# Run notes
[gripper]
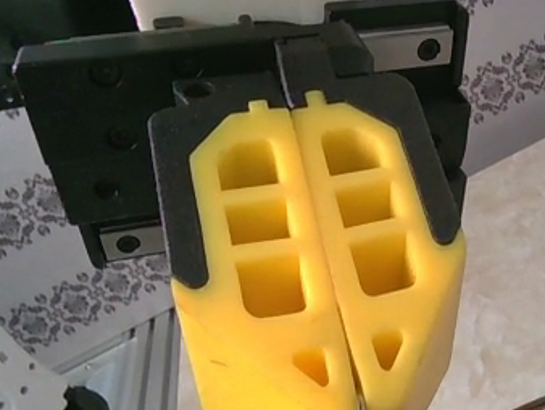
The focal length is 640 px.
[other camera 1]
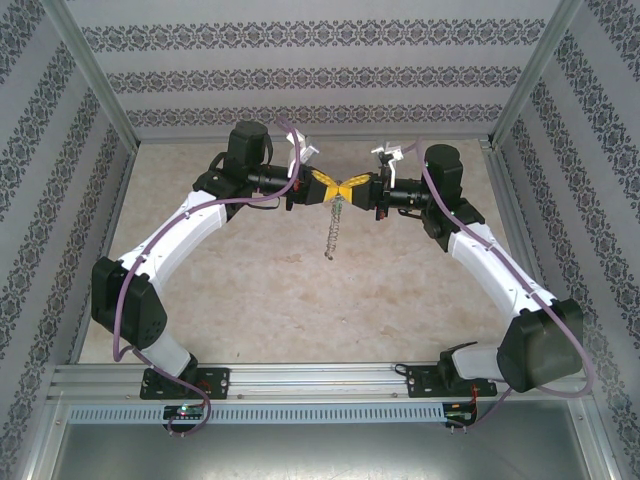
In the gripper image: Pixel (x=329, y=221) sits 4 in from the camera.
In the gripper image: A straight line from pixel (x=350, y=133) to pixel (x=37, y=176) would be 28 in long.
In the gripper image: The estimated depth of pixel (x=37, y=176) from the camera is 31 in.
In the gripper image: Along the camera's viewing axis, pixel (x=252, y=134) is 5 in out.
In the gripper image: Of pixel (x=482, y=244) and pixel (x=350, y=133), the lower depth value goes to pixel (x=350, y=133).
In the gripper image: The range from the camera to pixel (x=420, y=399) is 4 in.
